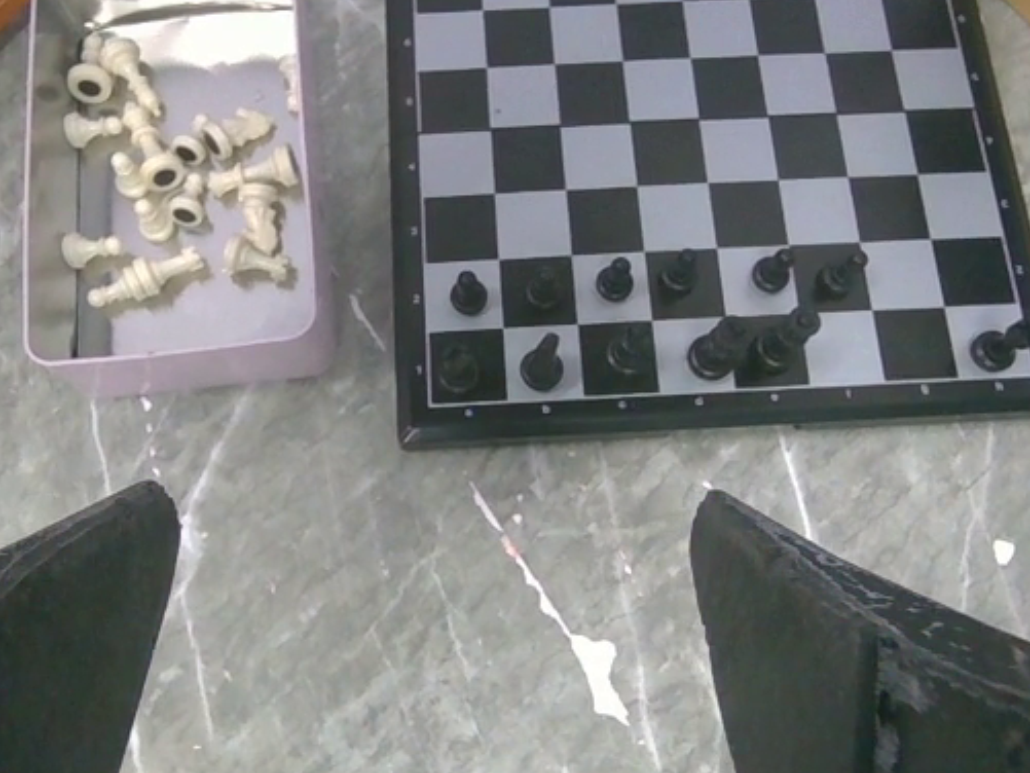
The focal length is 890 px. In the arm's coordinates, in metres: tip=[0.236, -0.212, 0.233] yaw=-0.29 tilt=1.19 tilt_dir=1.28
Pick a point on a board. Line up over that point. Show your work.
Board: pixel (689, 68)
Where the gripper would land: (450, 602)
Gap right in the image ≈ 0.108 m
Gap up in the image ≈ 0.240 m
Image right, in the arm's axes = (cos(yaw), sin(yaw)) = (cos(-0.29), sin(-0.29)) = (0.958, -0.286)
Image up, in the arm's axes = (-sin(yaw), cos(yaw)) = (0.286, 0.958)
Move = gap right * image right + gap up * image up = 0.108 * (0.958, -0.286) + 0.240 * (0.286, 0.958) = (0.172, 0.199) m
New position = tip + move = (0.236, -0.212) + (0.172, 0.199) = (0.408, -0.013) m
Distance to move = sqrt(0.172^2 + 0.199^2) = 0.263 m
Lined up before moving (within 0.02 m)? 0.263 >= 0.02, so no
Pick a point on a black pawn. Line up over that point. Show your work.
Black pawn: pixel (543, 371)
Where the gripper would land: (450, 602)
Gap right in the image ≈ 0.037 m
Gap up in the image ≈ 0.090 m
Image right, in the arm's axes = (cos(yaw), sin(yaw)) = (cos(-0.29), sin(-0.29)) = (0.958, -0.286)
Image up, in the arm's axes = (-sin(yaw), cos(yaw)) = (0.286, 0.958)
Move = gap right * image right + gap up * image up = 0.037 * (0.958, -0.286) + 0.090 * (0.286, 0.958) = (0.061, 0.076) m
New position = tip + move = (0.236, -0.212) + (0.061, 0.076) = (0.297, -0.136) m
Distance to move = sqrt(0.061^2 + 0.076^2) = 0.097 m
Lined up before moving (within 0.02 m)? 0.097 >= 0.02, so no
